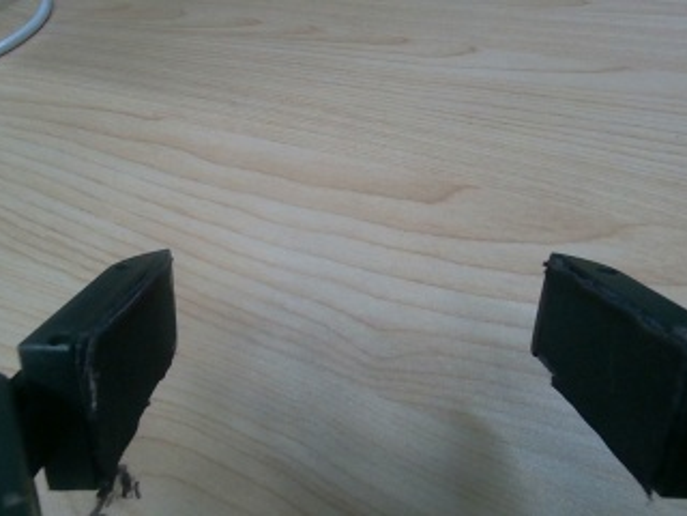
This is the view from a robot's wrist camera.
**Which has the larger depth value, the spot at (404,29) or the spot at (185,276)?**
the spot at (404,29)

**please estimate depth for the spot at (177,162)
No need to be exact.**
7 inches

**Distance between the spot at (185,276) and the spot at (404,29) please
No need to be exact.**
7 inches

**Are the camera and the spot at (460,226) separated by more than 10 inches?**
nope

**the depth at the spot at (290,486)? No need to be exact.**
4 inches

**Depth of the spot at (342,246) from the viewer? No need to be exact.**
6 inches

